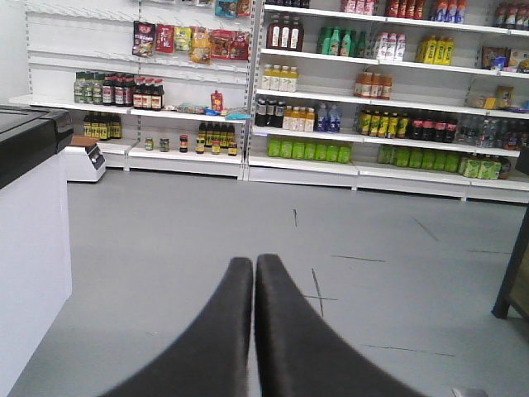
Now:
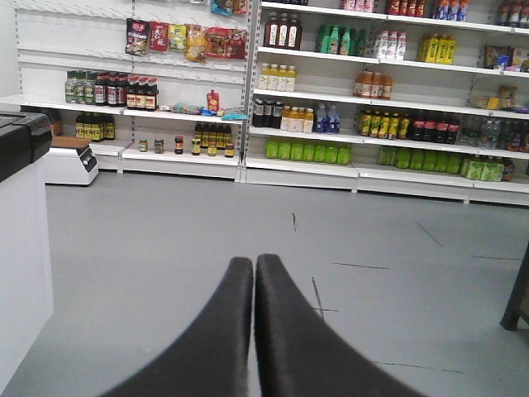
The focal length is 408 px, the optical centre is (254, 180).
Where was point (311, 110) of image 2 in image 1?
[312, 110]
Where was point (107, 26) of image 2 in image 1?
[114, 29]
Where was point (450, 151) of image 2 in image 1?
[448, 150]
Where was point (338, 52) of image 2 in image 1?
[339, 53]
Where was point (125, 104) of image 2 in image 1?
[131, 104]
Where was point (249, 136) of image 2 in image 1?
[251, 135]
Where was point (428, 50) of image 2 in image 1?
[427, 51]
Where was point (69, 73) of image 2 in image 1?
[78, 74]
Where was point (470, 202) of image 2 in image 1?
[467, 199]
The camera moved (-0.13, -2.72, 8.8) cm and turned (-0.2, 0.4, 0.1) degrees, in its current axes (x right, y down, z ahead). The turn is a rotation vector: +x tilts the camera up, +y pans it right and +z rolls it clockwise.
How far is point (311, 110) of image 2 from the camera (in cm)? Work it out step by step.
Same point in image 1: (312, 110)
Lens distortion: small
Without the rotation = (312, 110) rotated by (0.2, -0.4, -0.1) degrees = (309, 109)
Parallax in x = 309 - 311 = -2 px, too small to triangulate
Depth by eye ~ 309.7 cm
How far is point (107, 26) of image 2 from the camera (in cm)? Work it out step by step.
Same point in image 1: (114, 29)
Lens distortion: small
Without the rotation = (114, 29) rotated by (0.2, -0.4, -0.1) degrees = (110, 27)
Parallax in x = 110 - 107 = 3 px, too small to triangulate
Depth by eye ~ 312.0 cm
